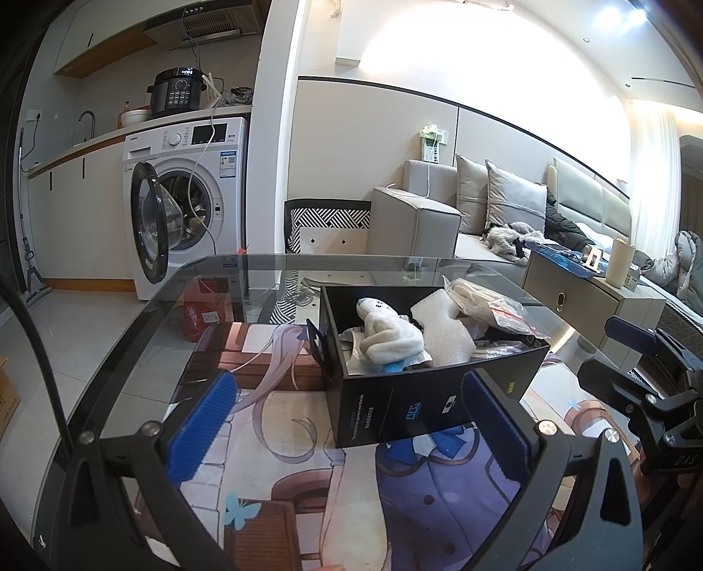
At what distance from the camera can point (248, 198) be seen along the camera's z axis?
1.022m

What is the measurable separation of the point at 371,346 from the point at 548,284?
2.797 ft

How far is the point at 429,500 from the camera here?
134 mm

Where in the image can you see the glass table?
[131,352]

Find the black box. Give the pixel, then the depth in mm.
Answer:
(422, 404), 170 mm

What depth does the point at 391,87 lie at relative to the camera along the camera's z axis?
1306 mm

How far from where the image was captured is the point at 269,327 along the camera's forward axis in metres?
0.305

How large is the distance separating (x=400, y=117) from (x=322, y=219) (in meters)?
0.824

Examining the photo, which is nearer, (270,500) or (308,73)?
(270,500)

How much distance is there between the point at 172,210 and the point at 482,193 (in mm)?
1517

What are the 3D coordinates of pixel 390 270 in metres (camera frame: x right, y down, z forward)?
(0.089, -0.047, 0.577)

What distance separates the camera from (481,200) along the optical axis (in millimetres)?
1350

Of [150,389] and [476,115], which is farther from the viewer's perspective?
[476,115]

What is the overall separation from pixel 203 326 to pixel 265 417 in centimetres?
15.8

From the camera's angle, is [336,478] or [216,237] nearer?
[336,478]

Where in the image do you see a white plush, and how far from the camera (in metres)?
[387, 334], 0.175 metres

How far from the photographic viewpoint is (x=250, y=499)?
12.5 centimetres

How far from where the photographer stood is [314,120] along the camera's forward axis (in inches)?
53.30

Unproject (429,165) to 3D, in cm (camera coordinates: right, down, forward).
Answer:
(47.2, -75.3, 143.5)

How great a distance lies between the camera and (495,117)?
55.97 inches
